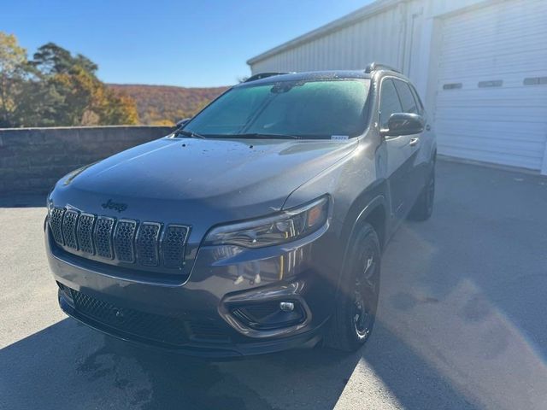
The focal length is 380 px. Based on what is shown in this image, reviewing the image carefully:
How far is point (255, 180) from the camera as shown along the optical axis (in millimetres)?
2002

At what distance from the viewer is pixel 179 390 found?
7.27 ft

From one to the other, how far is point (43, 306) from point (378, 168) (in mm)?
2936

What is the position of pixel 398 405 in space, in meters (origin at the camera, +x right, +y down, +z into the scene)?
(0.68, 1.08, 2.07)

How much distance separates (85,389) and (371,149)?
2.35 meters

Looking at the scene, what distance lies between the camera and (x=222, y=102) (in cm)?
384

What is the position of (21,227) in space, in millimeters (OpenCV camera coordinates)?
(-3484, 314, 5301)

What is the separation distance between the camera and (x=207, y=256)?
1760 millimetres

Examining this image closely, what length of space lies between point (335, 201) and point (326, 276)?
0.39m

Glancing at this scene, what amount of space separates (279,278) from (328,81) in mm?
2170

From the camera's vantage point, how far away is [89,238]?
2.02 meters

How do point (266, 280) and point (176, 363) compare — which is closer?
point (266, 280)

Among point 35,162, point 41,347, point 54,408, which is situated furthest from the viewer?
point 35,162

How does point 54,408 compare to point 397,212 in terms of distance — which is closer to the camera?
point 54,408

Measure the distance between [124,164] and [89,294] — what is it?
2.72 feet

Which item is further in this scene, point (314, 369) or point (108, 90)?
point (108, 90)

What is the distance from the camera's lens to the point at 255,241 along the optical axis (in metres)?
1.80

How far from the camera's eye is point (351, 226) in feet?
7.06

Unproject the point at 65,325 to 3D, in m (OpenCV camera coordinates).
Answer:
(-1.59, 0.92, 2.93)

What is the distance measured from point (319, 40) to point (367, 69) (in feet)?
39.9

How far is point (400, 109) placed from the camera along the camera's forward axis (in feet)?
12.5

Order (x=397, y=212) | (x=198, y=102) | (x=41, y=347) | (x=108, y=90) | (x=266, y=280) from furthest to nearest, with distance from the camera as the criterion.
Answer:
(x=198, y=102) > (x=108, y=90) > (x=397, y=212) > (x=41, y=347) > (x=266, y=280)

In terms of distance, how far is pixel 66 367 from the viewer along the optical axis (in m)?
2.46
